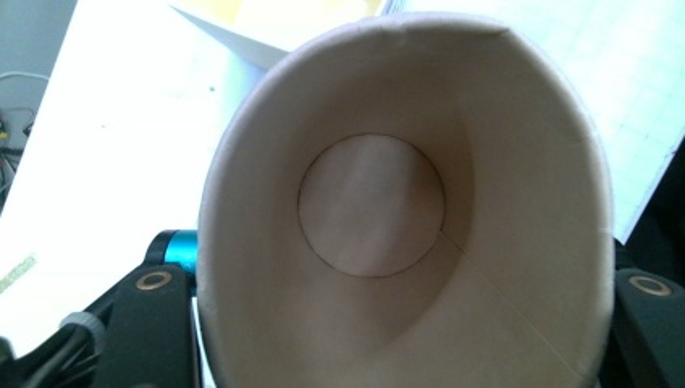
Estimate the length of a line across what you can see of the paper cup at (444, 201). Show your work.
Real size ~ 6.9 cm
Opposite edges: (204, 201), (608, 201)
Size in the image = 608 - 204 = 404 px
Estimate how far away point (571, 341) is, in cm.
6.3
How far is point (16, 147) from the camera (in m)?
1.078
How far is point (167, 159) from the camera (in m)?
0.350
